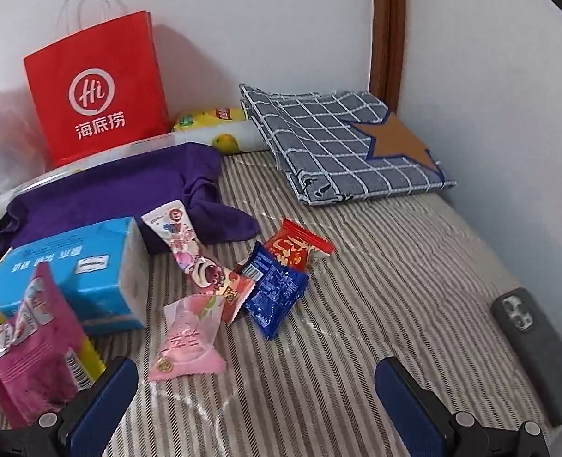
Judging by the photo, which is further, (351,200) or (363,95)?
(363,95)

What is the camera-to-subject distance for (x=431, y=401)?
6.8 cm

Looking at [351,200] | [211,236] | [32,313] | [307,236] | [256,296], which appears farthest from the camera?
[351,200]

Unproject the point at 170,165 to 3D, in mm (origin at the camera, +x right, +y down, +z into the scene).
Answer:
(-161, -99, 393)

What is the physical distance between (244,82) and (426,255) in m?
0.476

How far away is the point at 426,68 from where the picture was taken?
0.453m

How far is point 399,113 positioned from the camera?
0.585 m

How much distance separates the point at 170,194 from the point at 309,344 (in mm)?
250

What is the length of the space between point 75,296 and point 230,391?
0.409 feet

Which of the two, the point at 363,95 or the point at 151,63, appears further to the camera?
the point at 363,95

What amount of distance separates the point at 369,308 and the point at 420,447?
0.157 metres

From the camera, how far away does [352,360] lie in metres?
0.178

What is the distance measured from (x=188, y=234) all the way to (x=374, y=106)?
1.435ft

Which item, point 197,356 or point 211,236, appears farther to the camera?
point 211,236

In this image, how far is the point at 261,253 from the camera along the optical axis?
0.226 meters

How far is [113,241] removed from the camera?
0.188m

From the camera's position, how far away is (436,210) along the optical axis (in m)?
0.347

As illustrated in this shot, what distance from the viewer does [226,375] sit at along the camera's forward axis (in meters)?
0.166

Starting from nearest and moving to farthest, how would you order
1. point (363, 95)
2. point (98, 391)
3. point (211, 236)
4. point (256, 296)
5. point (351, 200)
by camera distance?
point (98, 391) < point (256, 296) < point (211, 236) < point (351, 200) < point (363, 95)

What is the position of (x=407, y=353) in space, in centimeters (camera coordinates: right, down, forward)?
(9.7, 8.9, 18.3)

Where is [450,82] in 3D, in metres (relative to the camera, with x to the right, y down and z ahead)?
(0.311, -0.282, 0.406)

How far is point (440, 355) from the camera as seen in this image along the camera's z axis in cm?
17.9

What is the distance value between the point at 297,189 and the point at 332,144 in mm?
112
